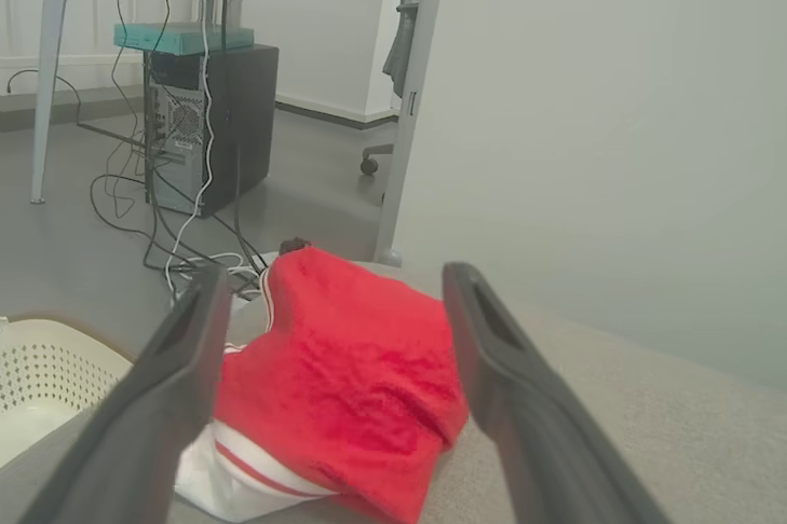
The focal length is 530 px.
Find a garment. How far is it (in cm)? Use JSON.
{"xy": [337, 380], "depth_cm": 26.0}
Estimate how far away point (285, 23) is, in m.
3.028
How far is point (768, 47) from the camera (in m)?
0.571
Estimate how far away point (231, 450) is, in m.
0.247
